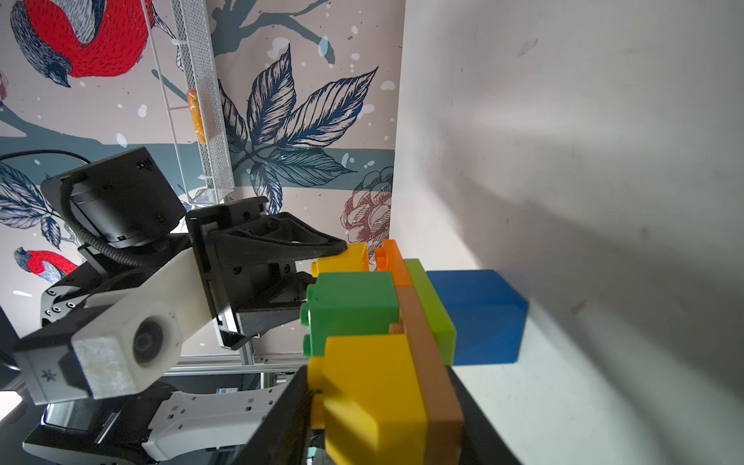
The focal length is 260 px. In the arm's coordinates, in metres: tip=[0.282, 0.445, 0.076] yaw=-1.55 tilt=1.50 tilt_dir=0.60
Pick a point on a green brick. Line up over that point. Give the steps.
Green brick: pixel (440, 323)
Going straight down, the gripper lands at: (543, 381)
Error right in the image ≈ 0.016 m, ignoring height (the point only appears left of the landing spot because of the viewpoint)
Error up in the image ≈ 0.016 m
Image right, in the arm's axes = (cos(yaw), sin(yaw)) = (cos(-1.55), sin(-1.55)) = (0.021, -1.000)
Image up, in the arm's axes = (-sin(yaw), cos(yaw)) = (1.000, 0.021)
Move = error right × image right + error up × image up = 0.016 × (0.021, -1.000) + 0.016 × (1.000, 0.021) = (0.016, -0.016) m
Goal = tip + move = (0.282, 0.445) + (0.016, -0.016) = (0.298, 0.429) m
Distance to move = √(0.016² + (-0.016)²) = 0.023 m
Already lined up (within 0.02 m)? 0.023 ≥ 0.02, so no
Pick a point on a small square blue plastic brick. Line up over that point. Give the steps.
Small square blue plastic brick: pixel (486, 309)
Going straight down, the gripper lands at: (543, 381)
Error right in the image ≈ 0.003 m
Error up in the image ≈ 0.025 m
Image right, in the arm's axes = (cos(yaw), sin(yaw)) = (cos(-1.55), sin(-1.55)) = (0.021, -1.000)
Image up, in the arm's axes = (-sin(yaw), cos(yaw)) = (1.000, 0.021)
Move = error right × image right + error up × image up = 0.003 × (0.021, -1.000) + 0.025 × (1.000, 0.021) = (0.025, -0.002) m
Goal = tip + move = (0.282, 0.445) + (0.025, -0.002) = (0.307, 0.443) m
Distance to move = √(0.025² + (-0.002)²) = 0.025 m
Already lined up (within 0.02 m)? 0.025 ≥ 0.02, so no
